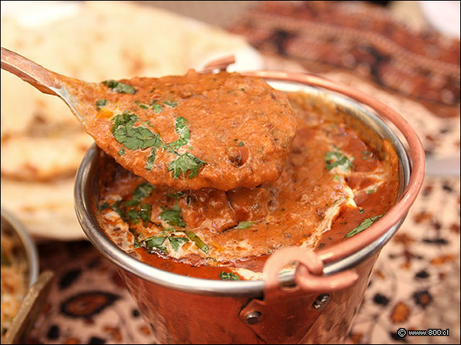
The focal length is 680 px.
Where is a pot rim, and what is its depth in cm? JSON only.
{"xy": [330, 254], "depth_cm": 21.4}
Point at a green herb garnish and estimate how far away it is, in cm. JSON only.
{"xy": [132, 133], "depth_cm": 25.0}
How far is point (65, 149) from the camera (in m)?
0.360
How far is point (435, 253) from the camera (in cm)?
35.4
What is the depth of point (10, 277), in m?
0.331
